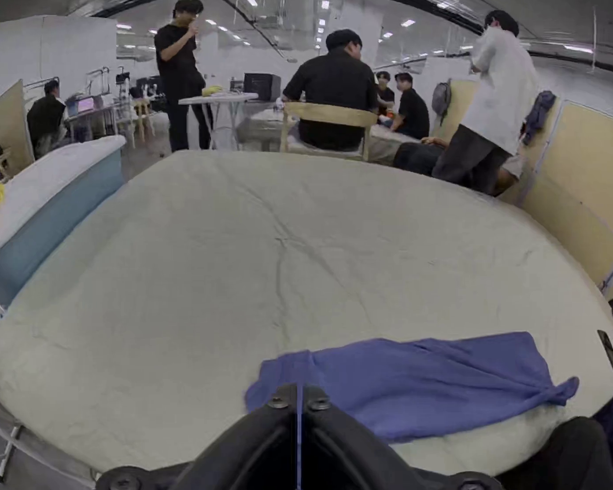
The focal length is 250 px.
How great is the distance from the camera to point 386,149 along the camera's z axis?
1988 mm

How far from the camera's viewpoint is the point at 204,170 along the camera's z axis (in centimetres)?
82.6

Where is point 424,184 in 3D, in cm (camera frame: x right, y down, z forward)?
(51.1, -27.5, 100.8)

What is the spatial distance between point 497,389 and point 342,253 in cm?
38.4

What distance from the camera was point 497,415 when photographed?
0.758ft

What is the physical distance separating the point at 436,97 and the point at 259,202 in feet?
10.723

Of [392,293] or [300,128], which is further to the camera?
[300,128]

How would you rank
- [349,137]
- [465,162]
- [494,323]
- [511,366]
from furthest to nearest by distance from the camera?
[349,137] → [465,162] → [494,323] → [511,366]

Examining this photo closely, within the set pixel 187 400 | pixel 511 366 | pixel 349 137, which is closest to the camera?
pixel 187 400

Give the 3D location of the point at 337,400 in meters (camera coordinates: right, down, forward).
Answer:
(0.036, 0.174, 0.243)

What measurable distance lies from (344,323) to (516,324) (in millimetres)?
401

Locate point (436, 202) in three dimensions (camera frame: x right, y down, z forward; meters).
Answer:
(0.481, -0.166, 0.850)

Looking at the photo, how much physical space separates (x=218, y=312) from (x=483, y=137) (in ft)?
4.686

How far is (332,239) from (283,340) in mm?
278

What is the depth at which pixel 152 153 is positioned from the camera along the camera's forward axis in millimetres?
2735

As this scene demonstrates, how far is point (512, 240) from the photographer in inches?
28.76

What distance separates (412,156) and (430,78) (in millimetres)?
2814

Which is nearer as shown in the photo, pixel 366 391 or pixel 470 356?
pixel 366 391

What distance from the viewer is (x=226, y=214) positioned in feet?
1.916

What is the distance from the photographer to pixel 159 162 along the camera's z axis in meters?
0.876

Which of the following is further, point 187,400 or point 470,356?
point 470,356

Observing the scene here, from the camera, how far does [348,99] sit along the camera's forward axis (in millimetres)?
1278

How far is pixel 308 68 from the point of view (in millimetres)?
1234
